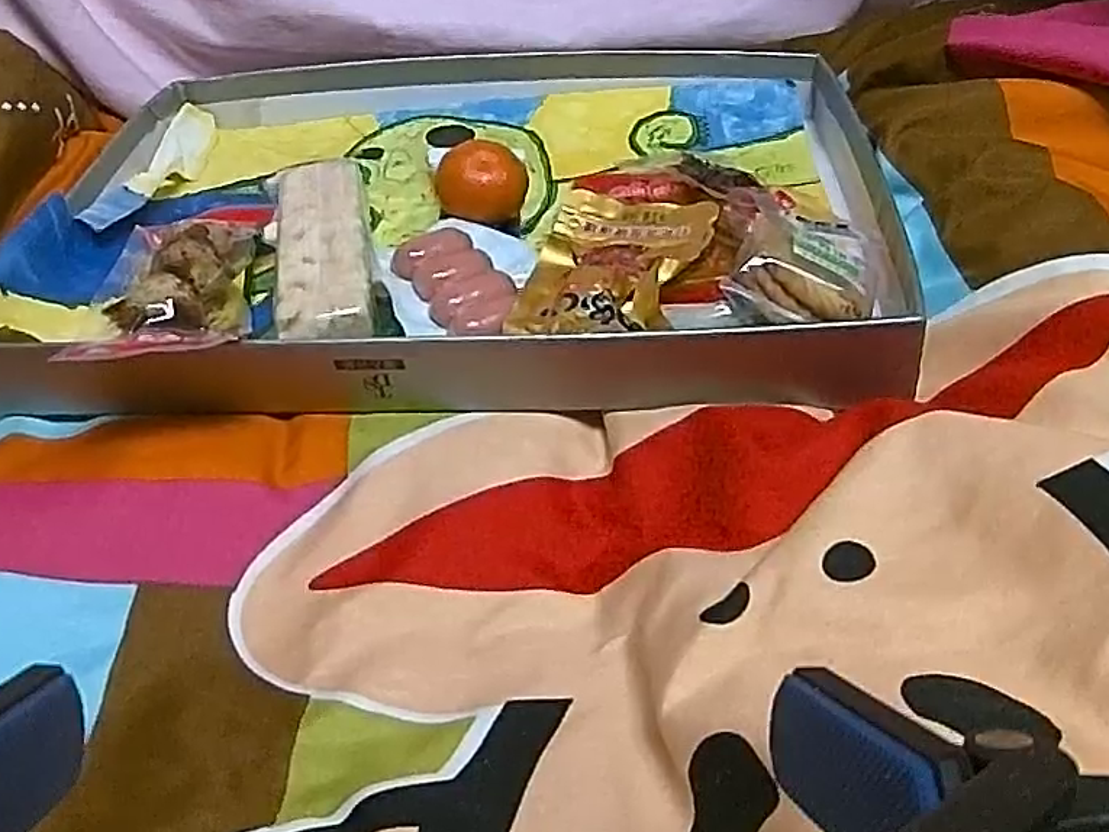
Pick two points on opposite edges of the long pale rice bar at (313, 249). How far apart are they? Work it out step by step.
True size ≈ 3.8 cm
Endpoints: (274, 252), (371, 247)
Size in the image = √((371 − 274)² + (252 − 247)²) = 97 px
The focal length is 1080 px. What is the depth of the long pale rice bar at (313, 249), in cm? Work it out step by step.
Depth = focal length × true size ÷ size in the image = 1080 × 3.8 ÷ 97 = 42.3 cm
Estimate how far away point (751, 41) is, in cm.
56.0
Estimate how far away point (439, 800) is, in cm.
24.4
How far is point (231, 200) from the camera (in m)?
0.51
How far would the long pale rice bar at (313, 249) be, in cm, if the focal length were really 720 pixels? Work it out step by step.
Depth = focal length × true size ÷ size in the image = 720 × 3.8 ÷ 97 = 28.2 cm
